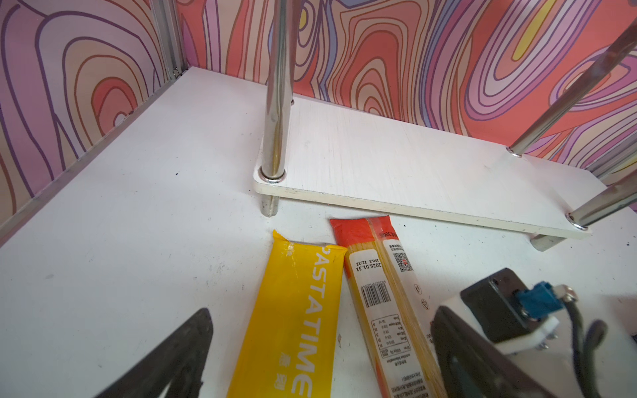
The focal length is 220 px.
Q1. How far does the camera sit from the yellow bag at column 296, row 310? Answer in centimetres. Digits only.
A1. 20.8

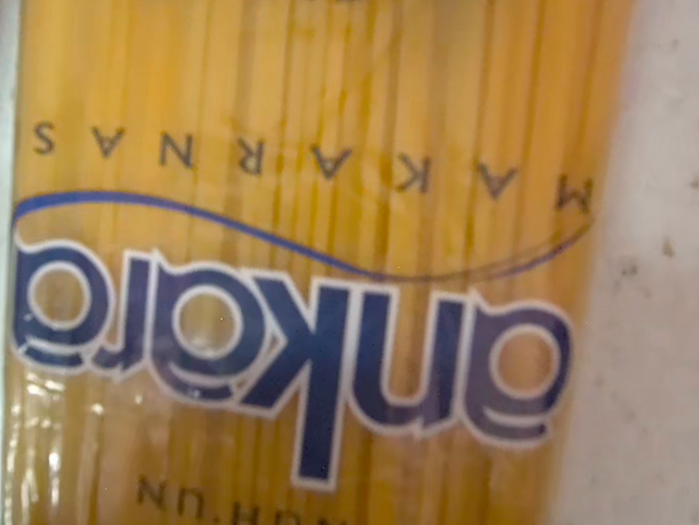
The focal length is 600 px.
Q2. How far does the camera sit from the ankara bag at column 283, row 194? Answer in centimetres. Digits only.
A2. 7.3

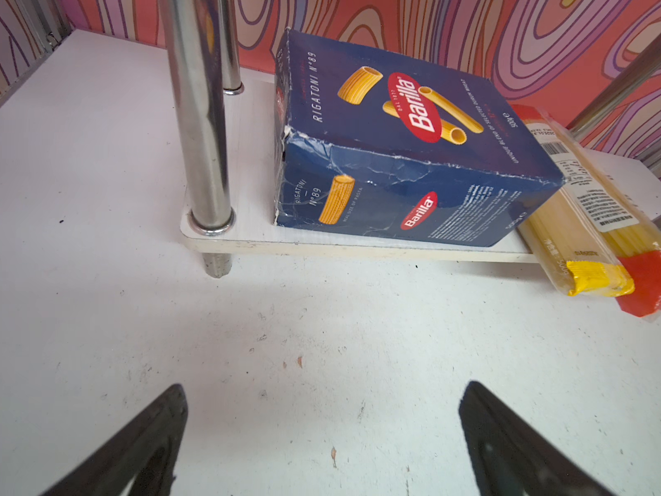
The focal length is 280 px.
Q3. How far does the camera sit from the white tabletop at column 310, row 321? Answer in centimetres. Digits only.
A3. 24.3

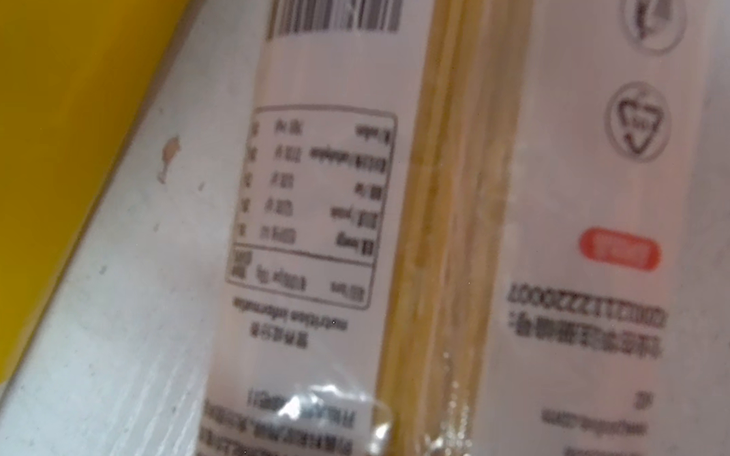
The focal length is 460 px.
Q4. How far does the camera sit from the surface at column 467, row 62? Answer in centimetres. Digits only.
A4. 7.5

